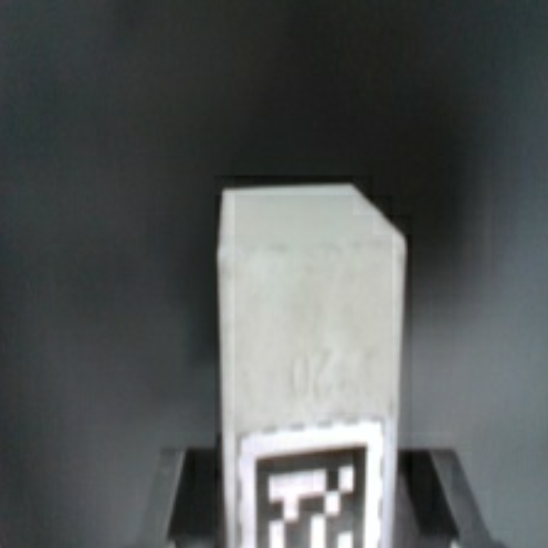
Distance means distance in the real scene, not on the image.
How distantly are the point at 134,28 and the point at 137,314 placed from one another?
4.1cm

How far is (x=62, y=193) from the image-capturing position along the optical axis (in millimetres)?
100

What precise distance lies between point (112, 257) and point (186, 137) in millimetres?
27

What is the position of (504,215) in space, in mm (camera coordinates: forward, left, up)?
(110, -65, 9)

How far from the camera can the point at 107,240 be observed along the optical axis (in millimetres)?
102

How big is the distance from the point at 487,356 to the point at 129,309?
0.340 ft

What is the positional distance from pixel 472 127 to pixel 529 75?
0.017 m

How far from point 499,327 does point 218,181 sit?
8.5 centimetres

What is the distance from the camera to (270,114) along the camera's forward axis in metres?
0.101

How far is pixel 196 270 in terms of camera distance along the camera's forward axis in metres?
0.106

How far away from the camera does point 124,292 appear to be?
4.13 inches

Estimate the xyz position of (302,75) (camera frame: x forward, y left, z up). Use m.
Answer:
(0.100, -0.007, 0.029)

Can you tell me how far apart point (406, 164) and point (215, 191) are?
5.1 centimetres

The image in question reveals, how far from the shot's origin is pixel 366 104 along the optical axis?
0.336 feet

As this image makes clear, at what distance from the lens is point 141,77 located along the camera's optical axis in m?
0.097

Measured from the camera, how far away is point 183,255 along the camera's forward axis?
10.5 centimetres

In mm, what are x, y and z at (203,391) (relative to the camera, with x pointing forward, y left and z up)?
(111, 20, -19)

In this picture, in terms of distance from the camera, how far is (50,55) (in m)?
0.095
